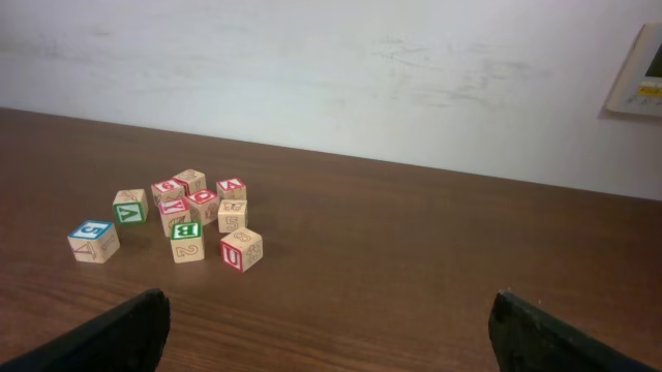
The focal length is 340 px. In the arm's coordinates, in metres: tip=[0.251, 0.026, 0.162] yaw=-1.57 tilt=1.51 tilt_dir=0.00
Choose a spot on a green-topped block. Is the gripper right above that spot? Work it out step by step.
Green-topped block: at (186, 241)
Going straight down, the gripper lands: below the picture
Gap right in the picture ≈ -0.137 m
Gap up in the picture ≈ 0.211 m
Picture right, in the arm's axes = (cos(yaw), sin(yaw)) = (cos(-1.57), sin(-1.57)) = (0.001, -1.000)
Picture up, in the arm's axes = (-sin(yaw), cos(yaw)) = (1.000, 0.001)
Move = gap right * picture right + gap up * picture up = -0.137 * (0.001, -1.000) + 0.211 * (1.000, 0.001) = (0.211, 0.137) m
Goal = tip + move = (0.251, 0.026) + (0.211, 0.137) = (0.462, 0.163) m
Length of the move = sqrt(0.211^2 + 0.137^2) = 0.252 m
Lined up (within 0.02 m)? 0.252 >= 0.02, so no
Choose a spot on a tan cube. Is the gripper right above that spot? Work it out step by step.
Tan cube: at (130, 205)
Going straight down, the gripper lands: below the picture
Gap right in the picture ≈ -0.225 m
Gap up in the picture ≈ 0.269 m
Picture right, in the arm's axes = (cos(yaw), sin(yaw)) = (cos(-1.57), sin(-1.57)) = (0.001, -1.000)
Picture up, in the arm's axes = (-sin(yaw), cos(yaw)) = (1.000, 0.001)
Move = gap right * picture right + gap up * picture up = -0.225 * (0.001, -1.000) + 0.269 * (1.000, 0.001) = (0.269, 0.225) m
Goal = tip + move = (0.251, 0.026) + (0.269, 0.225) = (0.520, 0.251) m
Length of the move = sqrt(0.269^2 + 0.225^2) = 0.351 m
Lined up (within 0.02 m)? 0.351 >= 0.02, so no
